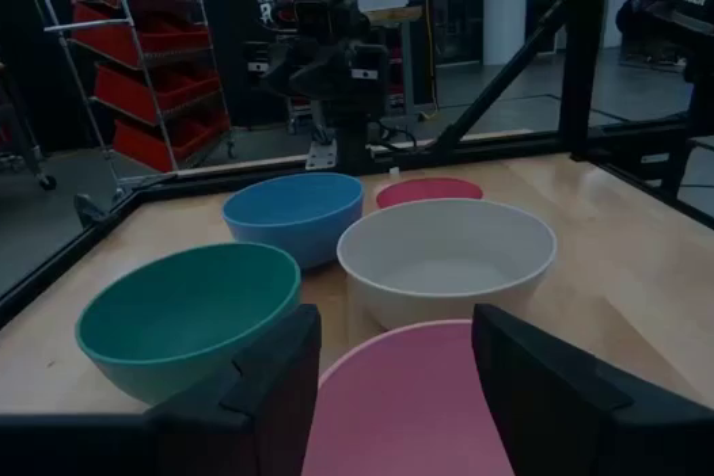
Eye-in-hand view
### How far in the gripper's pointing direction does the light pink bowl at [403, 427] lie beyond the fingertips? Use cm. Return JSON.
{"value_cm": 10.2}

### Do we move right or left to line up with the light pink bowl at [403, 427]? Return JSON.
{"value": "right"}

### What movement along the gripper's own three axes takes its tips to the teal bowl at [167, 324]? Use cm. Return JSON. Use signs: + is left and down and forward.
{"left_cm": 16.9, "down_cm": 12.4, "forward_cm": 21.5}

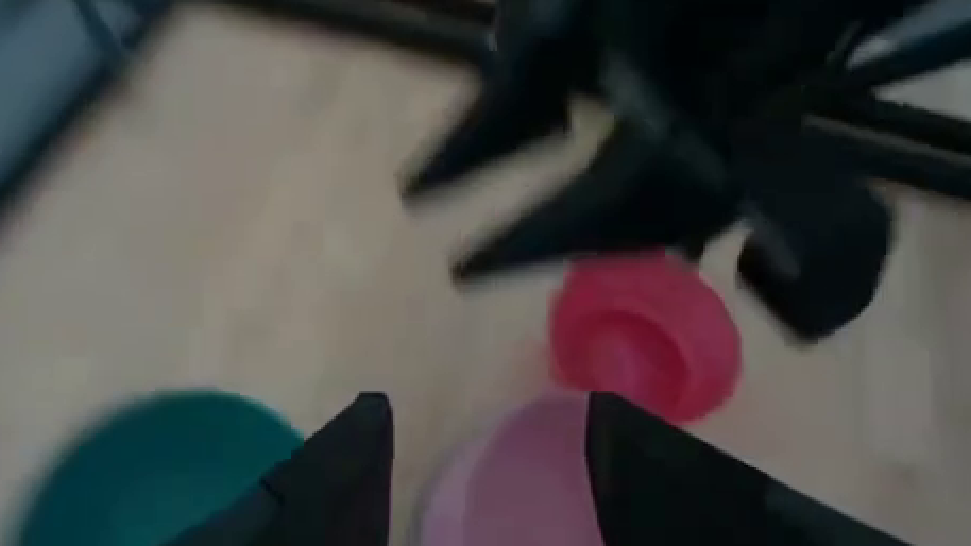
### How far in the gripper's pointing direction does the teal bowl at [179, 453] lie beyond the fingertips? Use cm. Return JSON.
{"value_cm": 22.5}

### Do we move right or left to line up with the pink bowl at [642, 321]? Return JSON.
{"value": "right"}

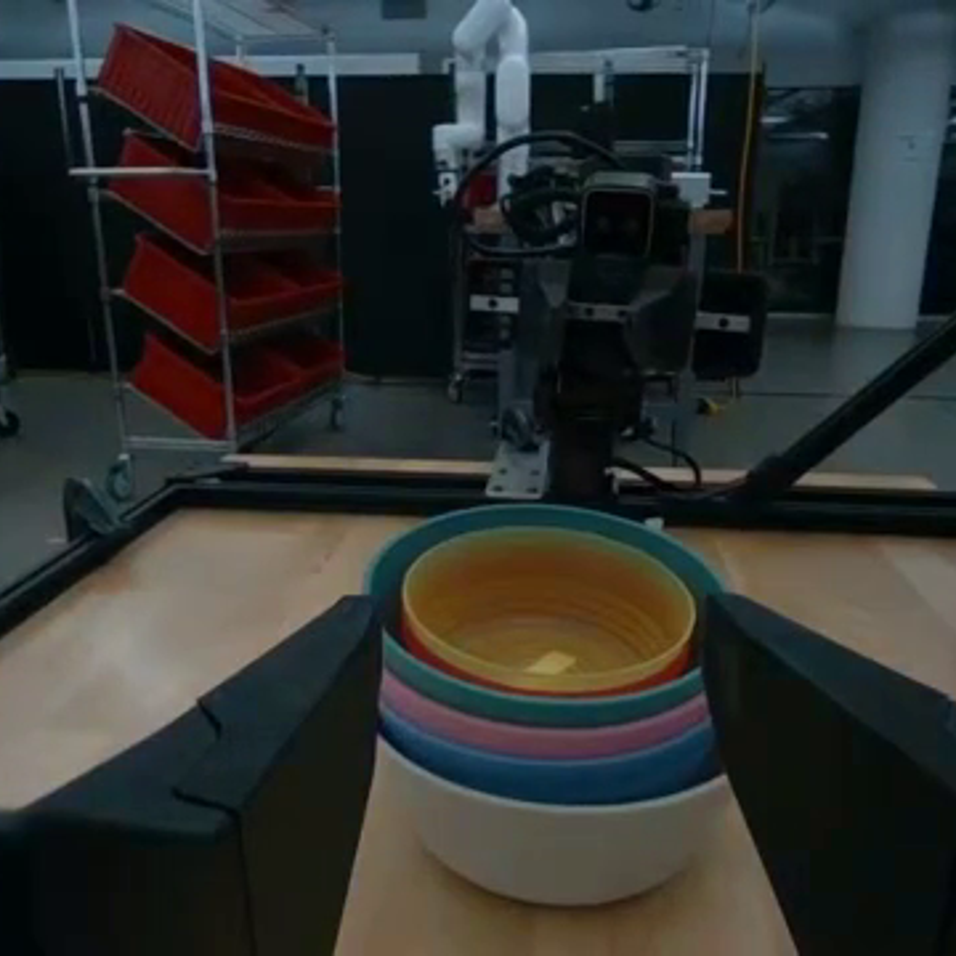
### How far in the gripper's pointing direction does the light pink bowl at [503, 739] lie beyond the fingertips? Use cm. Return JSON.
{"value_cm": 15.3}

